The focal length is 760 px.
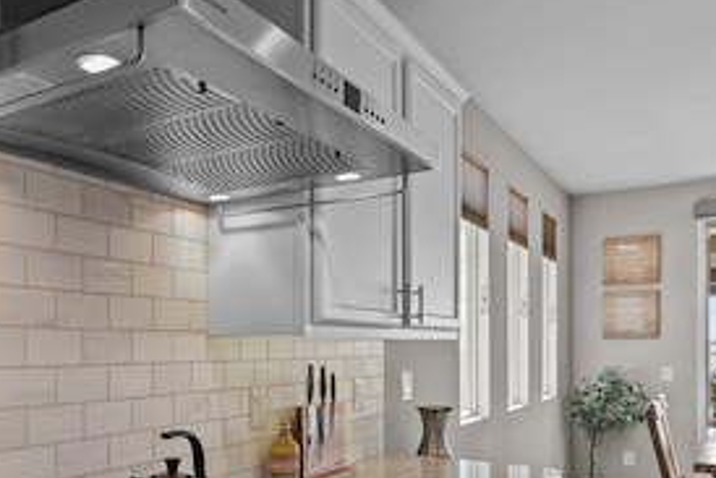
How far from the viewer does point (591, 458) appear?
671cm

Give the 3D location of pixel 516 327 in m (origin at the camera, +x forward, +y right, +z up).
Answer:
(5.32, 0.99, -0.62)

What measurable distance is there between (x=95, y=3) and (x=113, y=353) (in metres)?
0.84

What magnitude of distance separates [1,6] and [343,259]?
3.41 ft

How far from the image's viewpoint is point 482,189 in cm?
460

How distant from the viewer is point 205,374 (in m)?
1.88

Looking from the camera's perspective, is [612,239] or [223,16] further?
[612,239]

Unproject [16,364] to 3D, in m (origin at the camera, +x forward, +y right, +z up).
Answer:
(1.30, -0.64, -0.23)

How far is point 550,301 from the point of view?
637cm

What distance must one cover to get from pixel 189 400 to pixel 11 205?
707mm

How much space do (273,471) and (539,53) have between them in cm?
249

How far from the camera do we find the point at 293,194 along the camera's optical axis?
183 cm

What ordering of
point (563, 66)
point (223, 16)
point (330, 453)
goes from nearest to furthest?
1. point (223, 16)
2. point (330, 453)
3. point (563, 66)

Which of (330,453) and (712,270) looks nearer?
(330,453)

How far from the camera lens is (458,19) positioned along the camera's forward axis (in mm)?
3340

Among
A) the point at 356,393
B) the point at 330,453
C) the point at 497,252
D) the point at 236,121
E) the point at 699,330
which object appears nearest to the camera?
the point at 236,121

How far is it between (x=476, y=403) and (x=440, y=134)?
2.23 metres

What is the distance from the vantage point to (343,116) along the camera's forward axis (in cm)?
137

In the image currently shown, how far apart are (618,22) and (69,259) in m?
2.74

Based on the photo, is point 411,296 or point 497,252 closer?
point 411,296

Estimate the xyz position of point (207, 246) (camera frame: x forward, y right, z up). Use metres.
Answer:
(1.92, -0.39, -0.02)

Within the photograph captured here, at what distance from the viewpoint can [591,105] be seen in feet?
15.3

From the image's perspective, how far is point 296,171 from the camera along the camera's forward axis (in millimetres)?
1669
